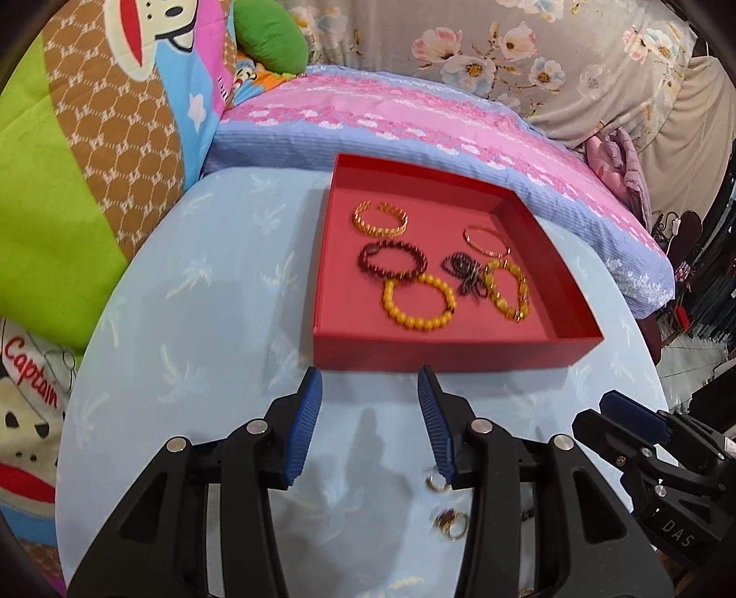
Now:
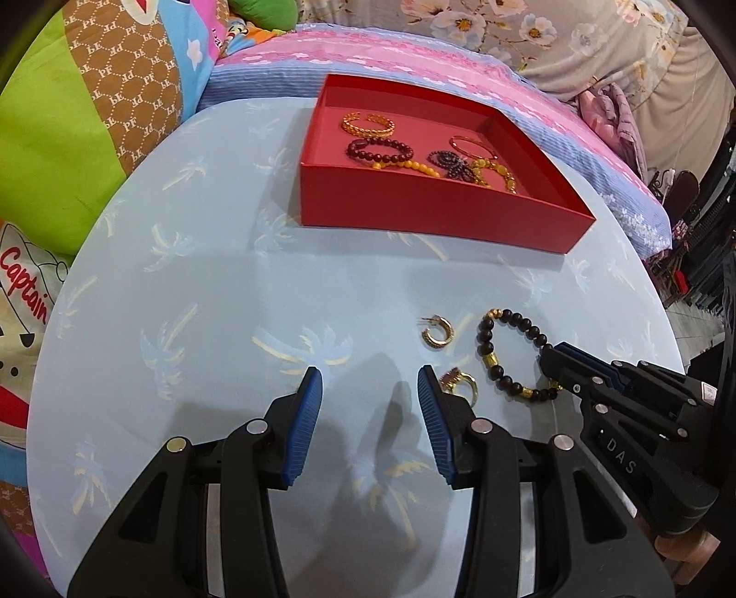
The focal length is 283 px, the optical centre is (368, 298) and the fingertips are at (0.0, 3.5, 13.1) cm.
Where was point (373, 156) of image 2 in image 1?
[386, 273]
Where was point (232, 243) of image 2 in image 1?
[245, 384]
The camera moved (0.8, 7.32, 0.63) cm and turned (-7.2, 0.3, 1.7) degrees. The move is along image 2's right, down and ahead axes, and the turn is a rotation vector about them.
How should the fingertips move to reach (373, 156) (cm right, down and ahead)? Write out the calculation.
In image 1: (386, 273)
Lens distortion: too large to triangulate
Estimated depth ≈ 22.5 cm
Right of the camera ≈ 0.4 cm
Down from the camera ≈ -12.5 cm
From the fingertips = (right, down, depth) − fingertips = (0.4, -12.5, 22.5) − (0.0, 3.5, 13.1) = (0.4, -16.0, 9.4) cm
Between the fingers? no
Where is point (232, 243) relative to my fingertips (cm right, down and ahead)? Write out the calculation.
In image 1: (245, 384)
Lens distortion: too large to triangulate
Estimated depth ≈ 16.6 cm
Right of the camera ≈ -8.8 cm
Down from the camera ≈ -3.6 cm
From the fingertips = (right, down, depth) − fingertips = (-8.8, -3.6, 16.6) − (0.0, 3.5, 13.1) = (-8.8, -7.1, 3.5) cm
Between the fingers? no
